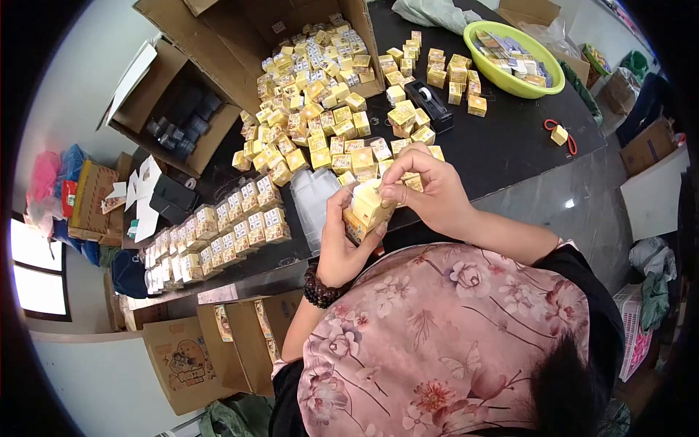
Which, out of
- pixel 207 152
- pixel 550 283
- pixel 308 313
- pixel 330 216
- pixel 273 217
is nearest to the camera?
pixel 550 283

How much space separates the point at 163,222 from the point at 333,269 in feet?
2.86

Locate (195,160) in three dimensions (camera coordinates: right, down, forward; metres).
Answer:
(-0.634, -0.251, 0.696)

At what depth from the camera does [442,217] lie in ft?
0.77

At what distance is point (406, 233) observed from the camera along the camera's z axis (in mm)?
539

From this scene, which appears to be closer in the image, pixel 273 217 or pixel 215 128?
pixel 273 217

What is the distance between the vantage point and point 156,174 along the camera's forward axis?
0.84 metres

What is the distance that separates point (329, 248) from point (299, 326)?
147 millimetres

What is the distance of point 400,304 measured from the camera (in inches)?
9.34

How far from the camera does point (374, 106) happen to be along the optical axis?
583 mm

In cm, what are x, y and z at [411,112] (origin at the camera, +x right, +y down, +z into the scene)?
(13.0, -25.5, 46.1)

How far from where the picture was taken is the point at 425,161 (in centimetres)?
21.5

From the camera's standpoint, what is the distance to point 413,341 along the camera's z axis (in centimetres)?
19.7

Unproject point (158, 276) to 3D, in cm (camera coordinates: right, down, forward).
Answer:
(-69.2, 18.8, 53.8)

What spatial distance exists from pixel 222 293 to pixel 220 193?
39.46 inches

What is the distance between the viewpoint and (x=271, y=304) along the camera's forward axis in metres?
0.76

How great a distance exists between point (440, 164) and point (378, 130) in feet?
1.28

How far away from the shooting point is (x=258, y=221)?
0.53 meters

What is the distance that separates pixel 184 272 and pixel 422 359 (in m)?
0.65

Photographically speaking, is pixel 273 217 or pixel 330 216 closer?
pixel 330 216

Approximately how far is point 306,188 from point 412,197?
354 mm

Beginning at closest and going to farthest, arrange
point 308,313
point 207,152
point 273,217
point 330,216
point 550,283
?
point 550,283, point 330,216, point 308,313, point 273,217, point 207,152
